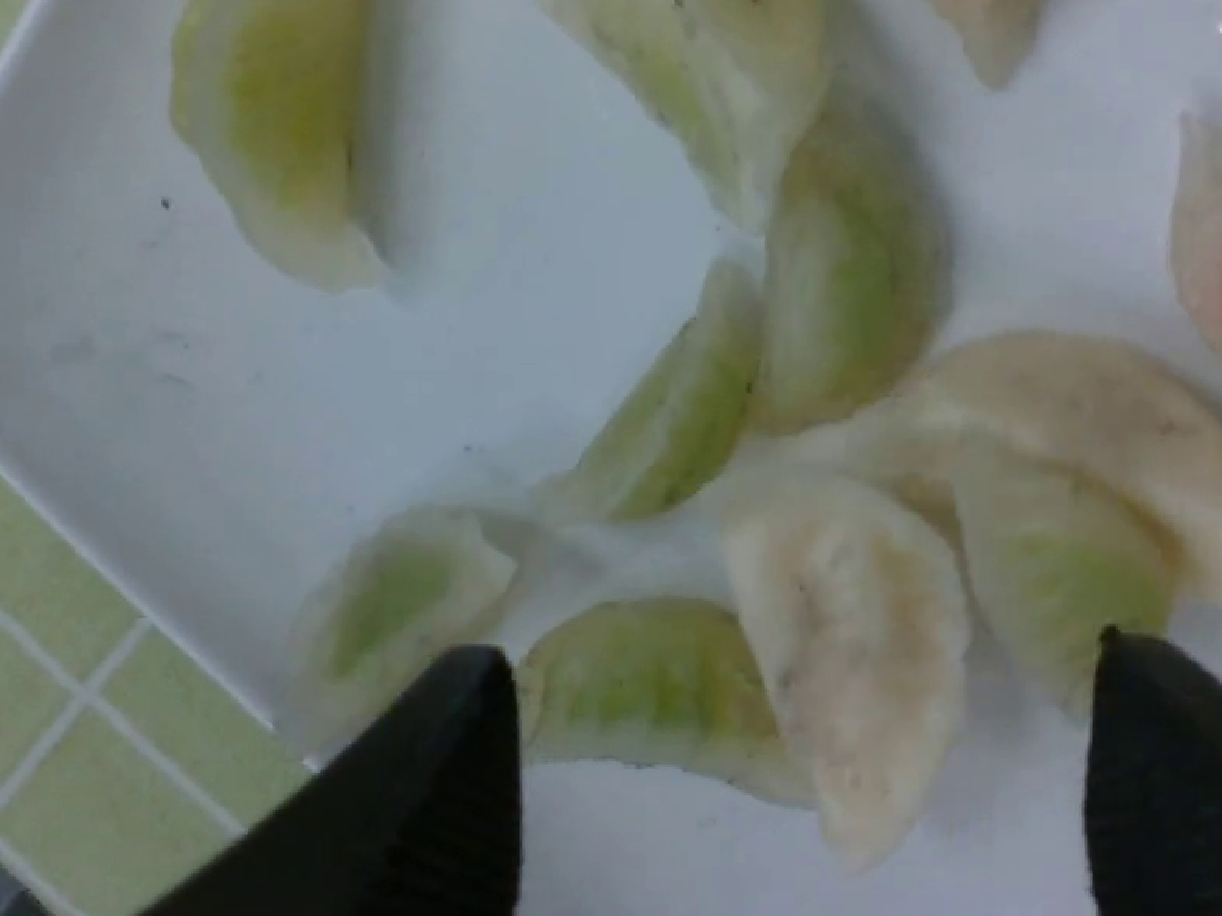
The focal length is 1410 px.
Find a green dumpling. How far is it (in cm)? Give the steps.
Pixel: (643, 685)
Endpoints: (658, 765), (686, 596)
Size in pixels = √((686 - 658)² + (765 - 596)²) = 171 px
Physical size ≈ 2.7 cm
Distance = focal length · physical size / size in pixels = 1410 · 2.7 / 171 = 22.3 cm
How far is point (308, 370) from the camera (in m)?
0.237
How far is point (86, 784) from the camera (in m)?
0.280
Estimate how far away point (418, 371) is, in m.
0.232
